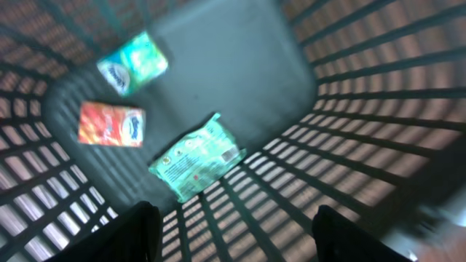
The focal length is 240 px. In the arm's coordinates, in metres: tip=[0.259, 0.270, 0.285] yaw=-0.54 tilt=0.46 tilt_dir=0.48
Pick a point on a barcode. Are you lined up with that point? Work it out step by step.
Barcode: at (231, 153)
Where the gripper would land: (188, 144)
Offset right in the image ≈ 0.063 m
Offset up in the image ≈ -0.014 m
Image right, in the arm's axes = (cos(yaw), sin(yaw)) = (cos(-0.54), sin(-0.54)) = (0.858, -0.514)
Image up, in the arm's axes = (-sin(yaw), cos(yaw)) = (0.514, 0.858)
Move = offset right × image right + offset up × image up = 0.063 × (0.858, -0.514) + (-0.014) × (0.514, 0.858) = (0.047, -0.044) m
Goal = tip + move = (0.259, 0.270) + (0.047, -0.044) = (0.306, 0.226) m
Distance to move = √(0.047² + (-0.044)²) = 0.064 m
Lined up (within 0.02 m)? 0.064 ≥ 0.02, so no
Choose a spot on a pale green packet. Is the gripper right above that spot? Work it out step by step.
Pale green packet: at (206, 153)
Where the gripper would land: (188, 144)
Offset right in the image ≈ 0.024 m
Offset up in the image ≈ -0.013 m
Image right, in the arm's axes = (cos(yaw), sin(yaw)) = (cos(-0.54), sin(-0.54)) = (0.858, -0.514)
Image up, in the arm's axes = (-sin(yaw), cos(yaw)) = (0.514, 0.858)
Move = offset right × image right + offset up × image up = 0.024 × (0.858, -0.514) + (-0.013) × (0.514, 0.858) = (0.014, -0.023) m
Goal = tip + move = (0.259, 0.270) + (0.014, -0.023) = (0.273, 0.247) m
Distance to move = √(0.014² + (-0.023)²) = 0.027 m
Lined up (within 0.02 m)? 0.027 ≥ 0.02, so no
